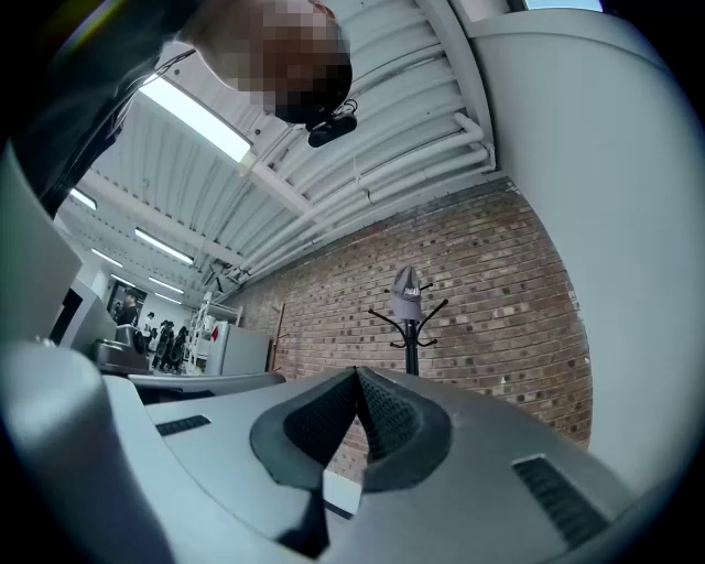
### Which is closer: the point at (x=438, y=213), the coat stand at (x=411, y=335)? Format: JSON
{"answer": "coat stand at (x=411, y=335)"}

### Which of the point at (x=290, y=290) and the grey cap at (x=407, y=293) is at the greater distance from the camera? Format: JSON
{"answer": "point at (x=290, y=290)"}

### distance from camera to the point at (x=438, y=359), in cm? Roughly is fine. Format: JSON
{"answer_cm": 85}

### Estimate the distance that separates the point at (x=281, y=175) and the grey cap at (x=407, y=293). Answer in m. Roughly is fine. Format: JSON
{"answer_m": 1.75}

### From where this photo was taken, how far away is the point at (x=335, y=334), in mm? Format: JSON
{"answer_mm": 1345}

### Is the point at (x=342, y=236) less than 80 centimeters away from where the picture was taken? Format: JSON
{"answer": false}

